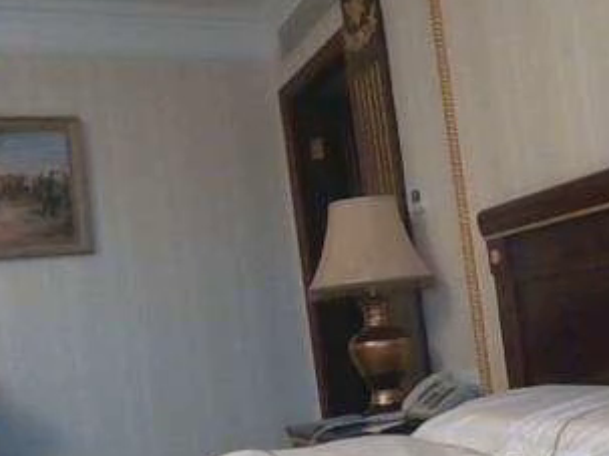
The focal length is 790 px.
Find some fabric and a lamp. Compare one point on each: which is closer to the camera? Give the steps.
Fabric: at (549, 424), depth ≈ 159.5 cm
Lamp: at (370, 256), depth ≈ 255.7 cm
Comparison: 159.5 < 255.7
Closer to the camera: fabric
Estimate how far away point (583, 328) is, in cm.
202.5
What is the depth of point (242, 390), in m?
3.79
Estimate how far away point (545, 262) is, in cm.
212.2
